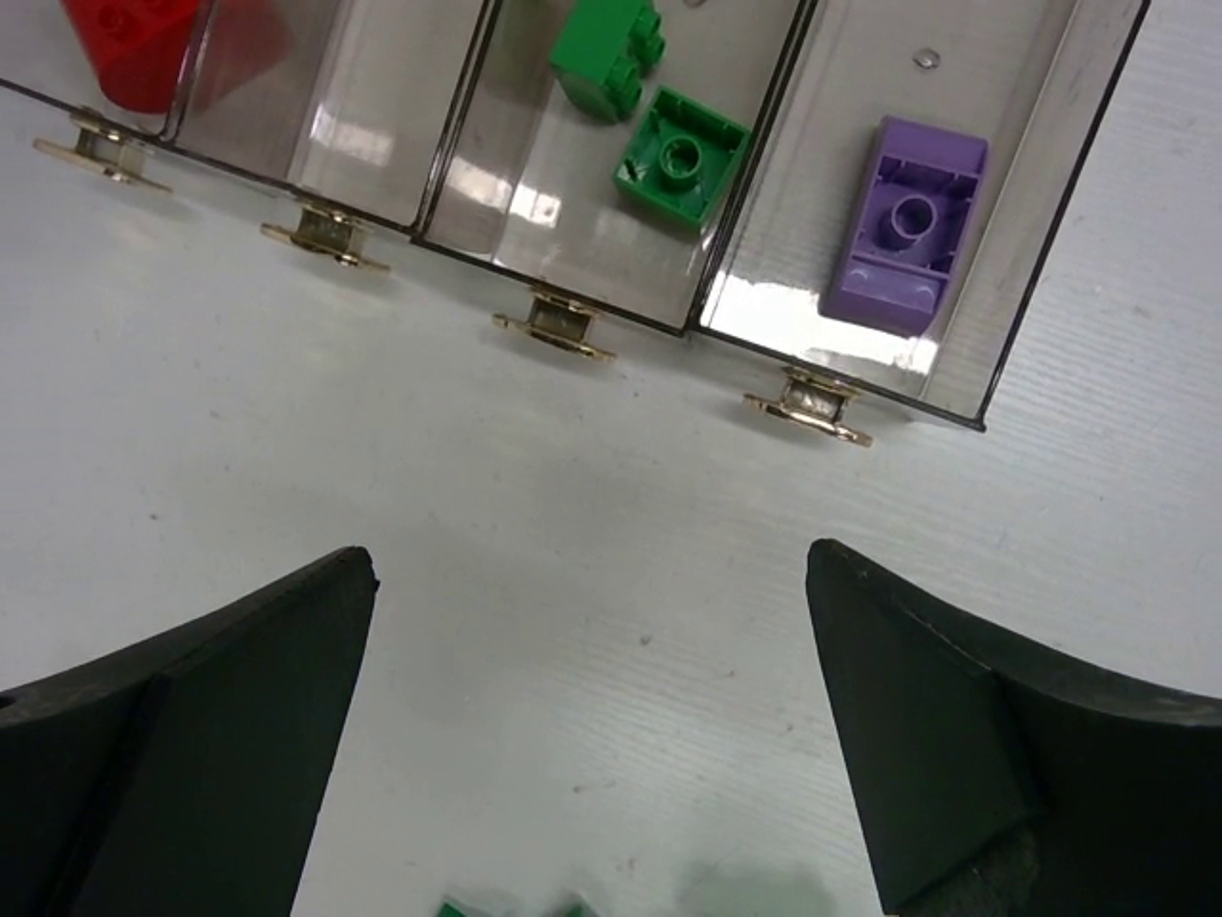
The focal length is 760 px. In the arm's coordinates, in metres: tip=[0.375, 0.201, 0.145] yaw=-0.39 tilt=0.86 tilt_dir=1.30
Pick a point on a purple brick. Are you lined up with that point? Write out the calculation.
Purple brick: pixel (927, 170)
Spot straight below the gripper: (645, 510)
Offset right in the picture ≈ 0.087 m
Offset up in the picture ≈ 0.103 m
Picture right, in the arm's axes = (cos(yaw), sin(yaw)) = (cos(-0.39), sin(-0.39)) = (0.925, -0.380)
Picture up, in the arm's axes = (-sin(yaw), cos(yaw)) = (0.380, 0.925)
Move = offset right · picture right + offset up · picture up = 0.087 · (0.925, -0.380) + 0.103 · (0.380, 0.925) = (0.120, 0.062) m
Target = tip + move = (0.375, 0.201) + (0.120, 0.062) = (0.495, 0.263) m
Distance to move = √(0.120² + 0.062²) = 0.135 m
Lined up (within 0.02 m)? 0.135 ≥ 0.02, so no
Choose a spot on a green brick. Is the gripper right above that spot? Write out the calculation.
Green brick: pixel (608, 46)
Spot straight below the gripper: (645, 510)
Offset right in the picture ≈ -0.005 m
Offset up in the picture ≈ 0.139 m
Picture right, in the arm's axes = (cos(yaw), sin(yaw)) = (cos(-0.39), sin(-0.39)) = (0.925, -0.380)
Picture up, in the arm's axes = (-sin(yaw), cos(yaw)) = (0.380, 0.925)
Move = offset right · picture right + offset up · picture up = -0.005 · (0.925, -0.380) + 0.139 · (0.380, 0.925) = (0.048, 0.130) m
Target = tip + move = (0.375, 0.201) + (0.048, 0.130) = (0.423, 0.331) m
Distance to move = √(0.048² + 0.130²) = 0.139 m
Lined up (within 0.02 m)? 0.139 ≥ 0.02, so no
